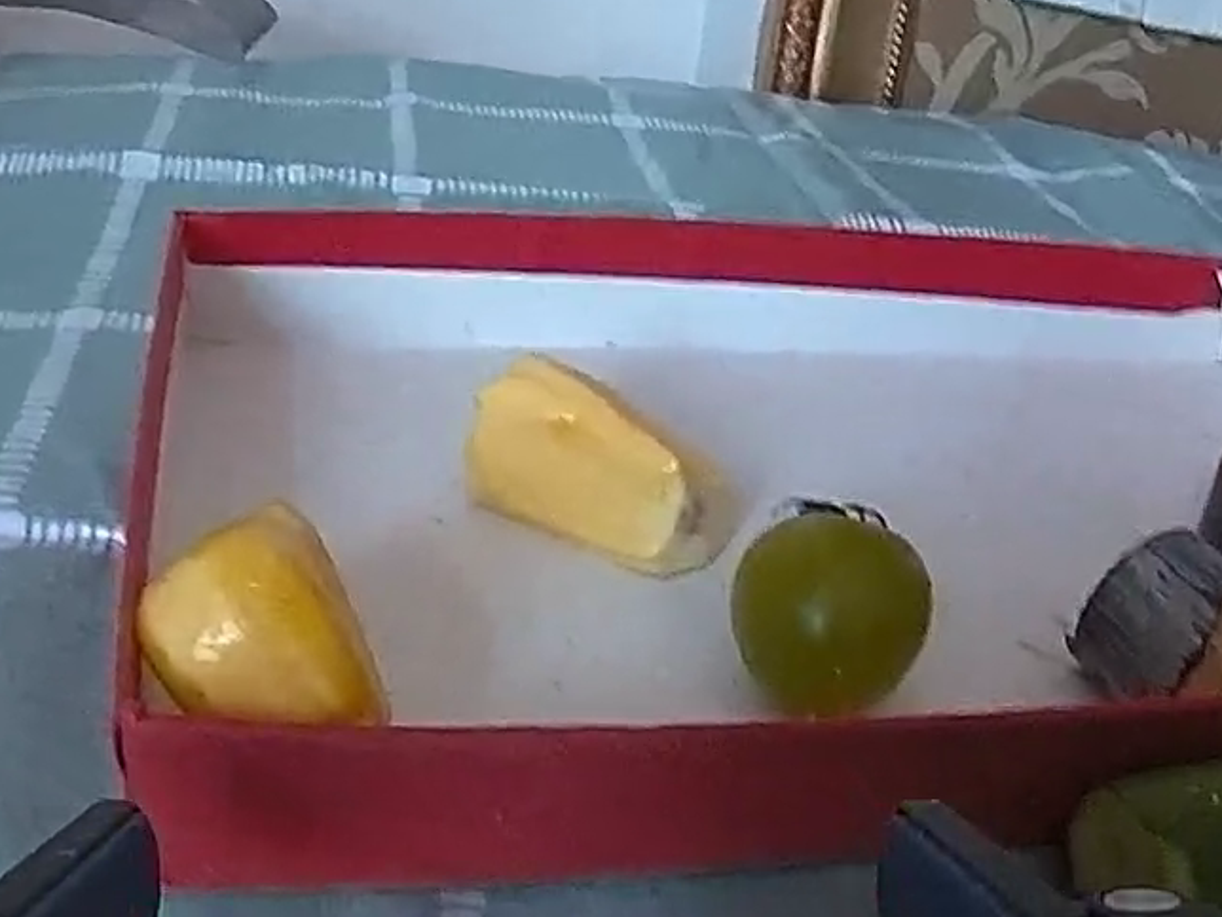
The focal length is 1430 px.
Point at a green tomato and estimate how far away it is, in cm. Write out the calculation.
Position in the image: (826, 602)
Edge pixels: (746, 669), (915, 550)
Apparent size = √((915 - 746)² + (669 - 550)²) = 207 px
Real size ≈ 3.4 cm
Depth = focal length · real size / apparent size = 1430 · 3.4 / 207 = 23.5 cm
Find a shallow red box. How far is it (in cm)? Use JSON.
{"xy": [1036, 407], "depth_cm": 36.3}
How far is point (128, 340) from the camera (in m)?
0.347
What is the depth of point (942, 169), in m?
0.575
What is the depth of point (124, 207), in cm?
42.4
